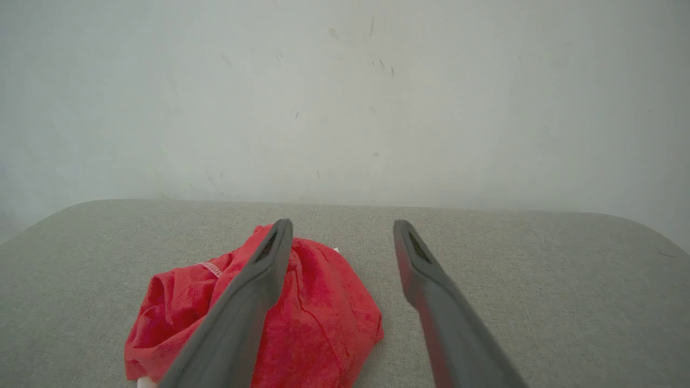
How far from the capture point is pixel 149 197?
0.69 meters

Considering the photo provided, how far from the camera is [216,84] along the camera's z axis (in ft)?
1.64

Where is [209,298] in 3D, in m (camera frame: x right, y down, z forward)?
(-0.094, 0.076, 0.190)

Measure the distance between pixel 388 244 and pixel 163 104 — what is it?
1.743 ft

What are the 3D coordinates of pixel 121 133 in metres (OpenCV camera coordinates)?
(-0.501, -0.134, 0.595)

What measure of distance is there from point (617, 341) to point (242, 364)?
0.32 meters

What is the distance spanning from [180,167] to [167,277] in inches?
19.79

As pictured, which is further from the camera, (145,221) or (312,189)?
(312,189)

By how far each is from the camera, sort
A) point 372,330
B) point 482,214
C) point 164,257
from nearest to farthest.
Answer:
point 372,330 → point 164,257 → point 482,214

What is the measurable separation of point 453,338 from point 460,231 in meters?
0.34

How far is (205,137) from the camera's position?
1.861 ft

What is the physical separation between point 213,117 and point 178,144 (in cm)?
12.0

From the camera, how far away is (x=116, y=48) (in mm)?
491

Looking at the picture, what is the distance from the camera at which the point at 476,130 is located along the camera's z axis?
1.545ft

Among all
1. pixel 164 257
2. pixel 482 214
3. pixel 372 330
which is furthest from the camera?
pixel 482 214

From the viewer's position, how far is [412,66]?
0.43 meters

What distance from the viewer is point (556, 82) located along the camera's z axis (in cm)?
41.0

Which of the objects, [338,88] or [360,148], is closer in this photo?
[338,88]

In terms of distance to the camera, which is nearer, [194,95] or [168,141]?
[194,95]

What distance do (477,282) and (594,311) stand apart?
0.11 metres

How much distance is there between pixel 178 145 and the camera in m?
0.59

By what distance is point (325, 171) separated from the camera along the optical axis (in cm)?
56.6

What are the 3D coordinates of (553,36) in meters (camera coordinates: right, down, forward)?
(0.315, -0.233, 0.380)
